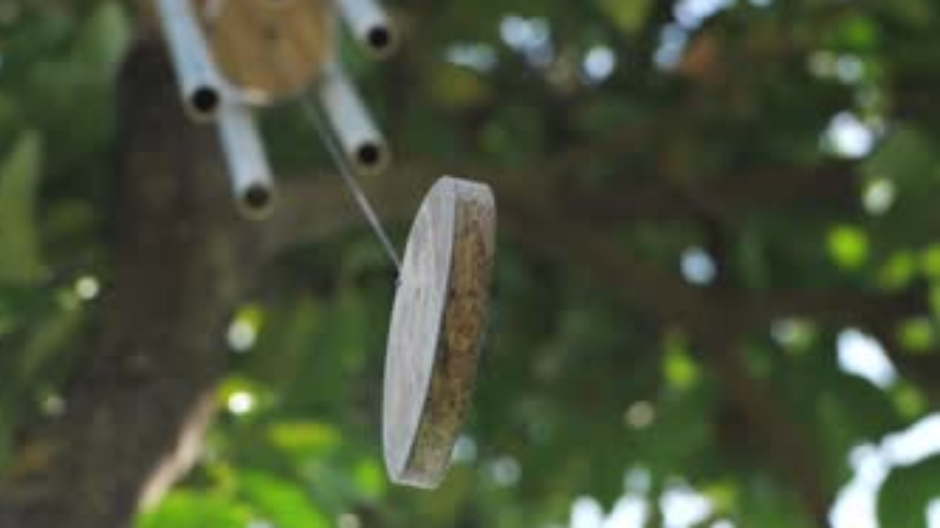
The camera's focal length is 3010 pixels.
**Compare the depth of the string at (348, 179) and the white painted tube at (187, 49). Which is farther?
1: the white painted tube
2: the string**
1

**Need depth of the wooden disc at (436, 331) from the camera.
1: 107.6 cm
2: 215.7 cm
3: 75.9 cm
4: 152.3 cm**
3

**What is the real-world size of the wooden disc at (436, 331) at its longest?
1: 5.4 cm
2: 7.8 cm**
2

